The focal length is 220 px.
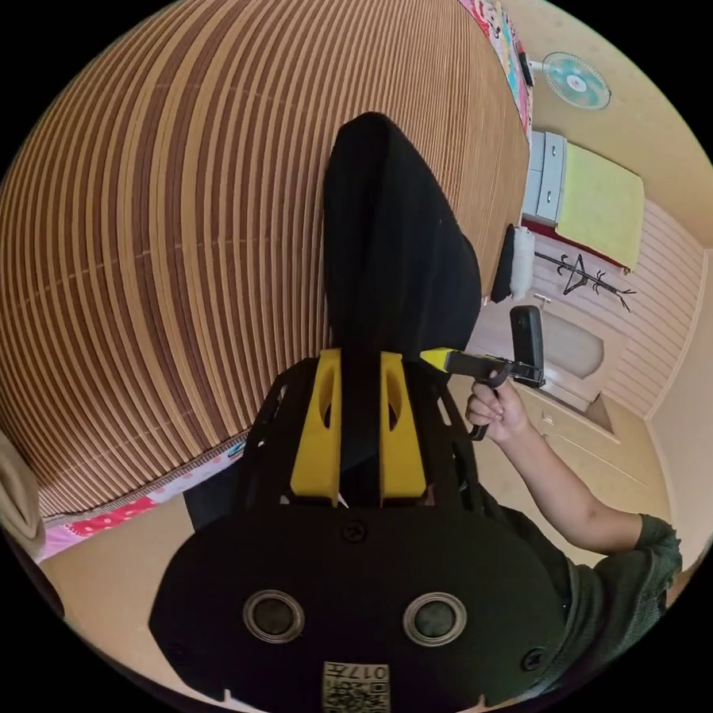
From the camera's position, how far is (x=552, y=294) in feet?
5.09

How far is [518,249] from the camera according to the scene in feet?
2.14

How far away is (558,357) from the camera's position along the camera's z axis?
168.4 centimetres

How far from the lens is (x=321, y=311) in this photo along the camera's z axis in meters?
0.21

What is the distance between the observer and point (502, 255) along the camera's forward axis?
70.0cm
